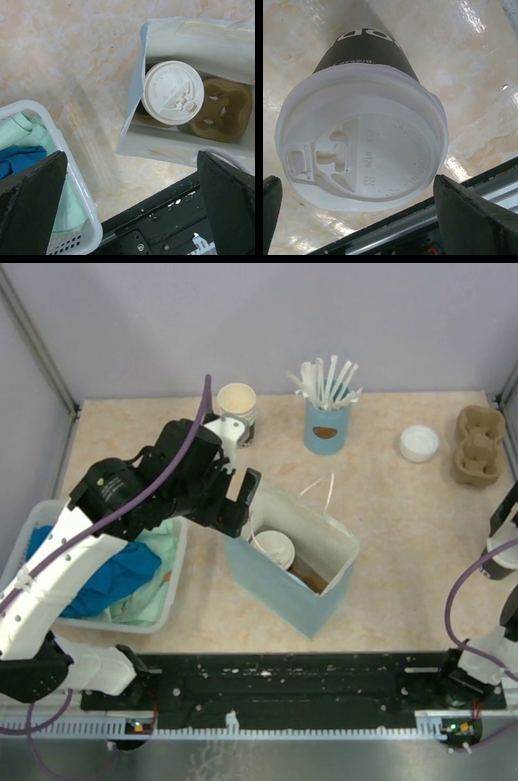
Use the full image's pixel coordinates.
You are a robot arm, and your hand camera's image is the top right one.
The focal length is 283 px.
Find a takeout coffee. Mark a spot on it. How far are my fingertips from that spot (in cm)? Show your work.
Where the fingertips would meet: pixel (357, 180), depth: about 14.9 cm
Takeout coffee: pixel (362, 146), depth: about 13.5 cm
Forward = object depth - fingertip depth = 13.5 - 14.9 = -1.4 cm
Right of the fingertips: about 0.3 cm
Down from the fingertips: about -1.8 cm
Straight-line distance = sqrt(forward^2 + right^2 + down^2) = sqrt((-1.4)^2 + 0.3^2 + (-1.8)^2) = 2.3 cm
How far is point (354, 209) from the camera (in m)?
0.163
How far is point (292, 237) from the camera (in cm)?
39.6
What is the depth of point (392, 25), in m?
0.213
